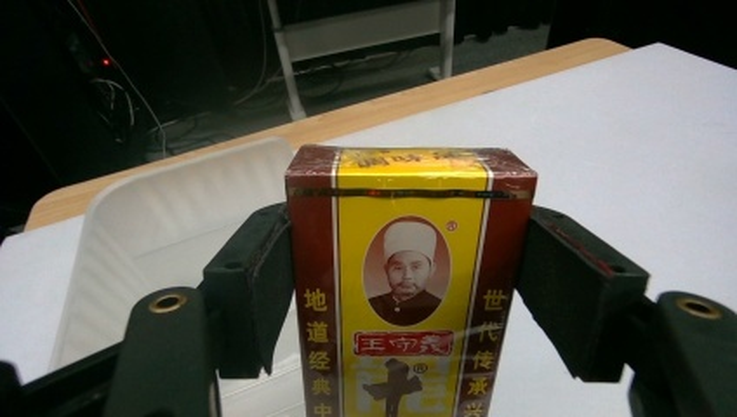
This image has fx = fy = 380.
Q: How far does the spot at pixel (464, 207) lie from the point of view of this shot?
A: 8.5 cm.
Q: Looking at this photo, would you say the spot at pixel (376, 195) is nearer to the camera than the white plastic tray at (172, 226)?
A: Yes.
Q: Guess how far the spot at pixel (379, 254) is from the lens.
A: 8.9 cm.
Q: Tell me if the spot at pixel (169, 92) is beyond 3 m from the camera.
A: No.
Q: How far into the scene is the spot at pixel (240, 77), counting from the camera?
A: 160.0 cm.
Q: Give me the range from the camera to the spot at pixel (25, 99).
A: 98.9 cm.
